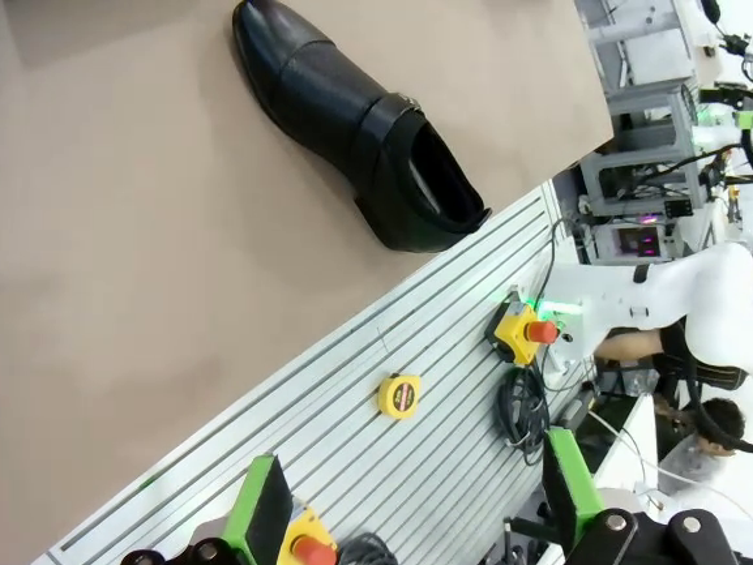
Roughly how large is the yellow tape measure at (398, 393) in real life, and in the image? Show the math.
Actual span ~ 6.0 cm
Edges: (398, 375), (398, 419)
Span in pixels = 419 - 375 = 44 px
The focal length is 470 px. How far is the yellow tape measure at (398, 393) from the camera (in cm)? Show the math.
Distance from the camera = focal length * actual span / span in pixels = 470 * 6.0 / 44 = 64.1 cm
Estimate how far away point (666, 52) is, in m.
2.809
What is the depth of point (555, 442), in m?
0.130
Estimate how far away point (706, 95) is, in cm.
51.4
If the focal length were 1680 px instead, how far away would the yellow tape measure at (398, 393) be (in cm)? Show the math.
Distance from the camera = focal length * actual span / span in pixels = 1680 * 6.0 / 44 = 229.1 cm
